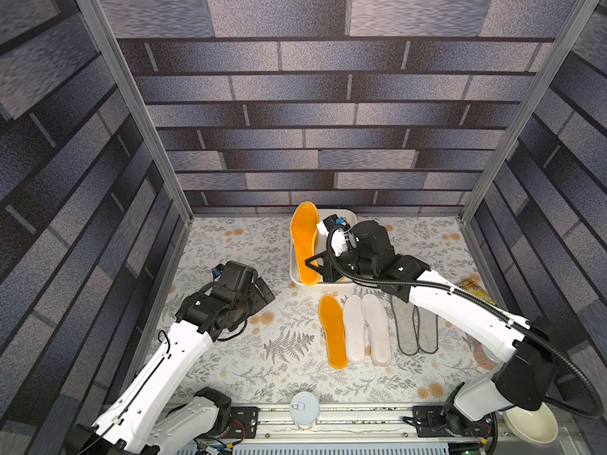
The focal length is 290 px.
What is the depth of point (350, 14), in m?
0.751
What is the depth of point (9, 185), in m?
0.527
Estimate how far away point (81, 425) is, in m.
0.393
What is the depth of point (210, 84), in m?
0.868
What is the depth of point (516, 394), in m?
0.457
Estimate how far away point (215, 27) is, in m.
0.762
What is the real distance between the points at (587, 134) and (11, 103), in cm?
123.6
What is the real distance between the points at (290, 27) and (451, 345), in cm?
101.3
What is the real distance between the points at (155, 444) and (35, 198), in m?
0.520
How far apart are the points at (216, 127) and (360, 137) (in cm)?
49.2
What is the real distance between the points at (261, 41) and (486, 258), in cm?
108.5
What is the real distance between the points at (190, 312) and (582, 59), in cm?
108.6
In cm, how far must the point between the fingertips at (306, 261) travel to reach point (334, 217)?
14.2
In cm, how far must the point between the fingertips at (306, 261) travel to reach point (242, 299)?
19.0
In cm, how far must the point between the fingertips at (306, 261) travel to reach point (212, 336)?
30.5
